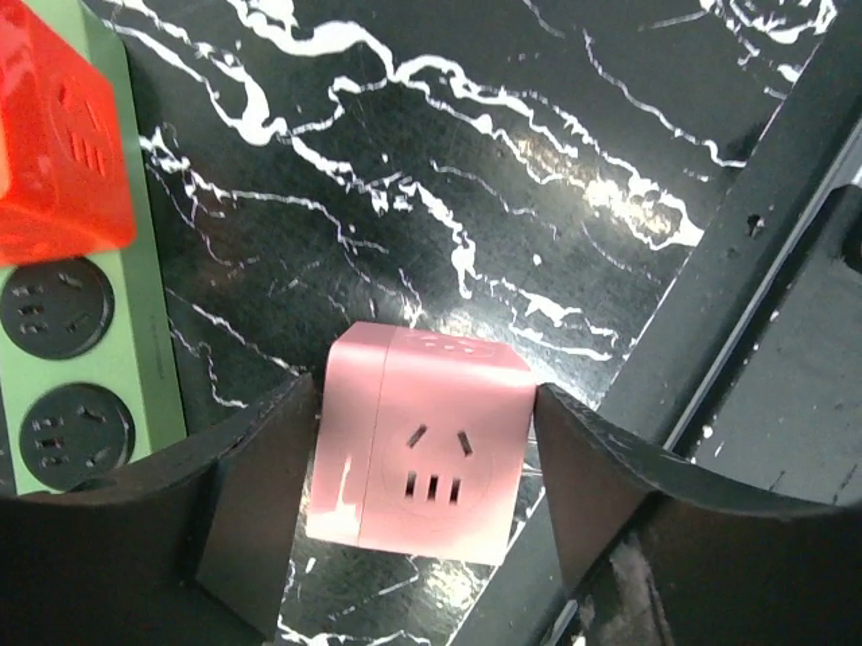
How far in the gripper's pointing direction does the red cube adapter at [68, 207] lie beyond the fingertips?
~3.2cm
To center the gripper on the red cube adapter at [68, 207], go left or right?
left
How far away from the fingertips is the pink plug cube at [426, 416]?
~0.6cm
